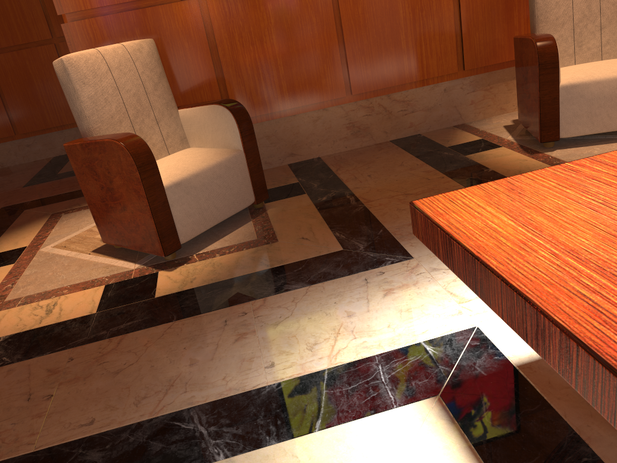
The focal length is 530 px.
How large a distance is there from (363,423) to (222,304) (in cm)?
84

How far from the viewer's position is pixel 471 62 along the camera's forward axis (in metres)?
3.61

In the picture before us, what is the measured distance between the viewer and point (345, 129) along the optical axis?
143 inches

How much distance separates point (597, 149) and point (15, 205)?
3830 mm

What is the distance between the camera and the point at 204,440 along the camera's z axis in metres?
1.38

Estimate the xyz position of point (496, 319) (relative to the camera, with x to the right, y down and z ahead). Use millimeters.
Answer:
(575, 334, 1636)

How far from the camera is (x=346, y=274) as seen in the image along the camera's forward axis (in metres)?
2.06

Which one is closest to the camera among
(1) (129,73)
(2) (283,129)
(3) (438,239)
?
(3) (438,239)

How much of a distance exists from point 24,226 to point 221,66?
5.27 ft

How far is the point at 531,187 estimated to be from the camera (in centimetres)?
117

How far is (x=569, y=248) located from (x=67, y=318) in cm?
191

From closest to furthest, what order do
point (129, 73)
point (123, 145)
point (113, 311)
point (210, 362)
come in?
point (210, 362), point (113, 311), point (123, 145), point (129, 73)

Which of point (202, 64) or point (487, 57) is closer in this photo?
point (202, 64)

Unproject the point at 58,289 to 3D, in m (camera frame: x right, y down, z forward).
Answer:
(-1.13, 0.36, 2.41)

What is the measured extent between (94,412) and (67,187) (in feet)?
9.68

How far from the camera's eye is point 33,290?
245cm

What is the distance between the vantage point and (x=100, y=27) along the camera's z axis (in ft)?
10.2

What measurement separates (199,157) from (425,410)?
5.68 ft

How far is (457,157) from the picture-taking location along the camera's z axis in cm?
313

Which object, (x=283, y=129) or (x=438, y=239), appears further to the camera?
(x=283, y=129)

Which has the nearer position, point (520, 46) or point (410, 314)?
point (410, 314)

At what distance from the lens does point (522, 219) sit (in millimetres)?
1034

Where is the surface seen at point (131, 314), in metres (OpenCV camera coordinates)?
(-0.69, 0.40, 2.07)
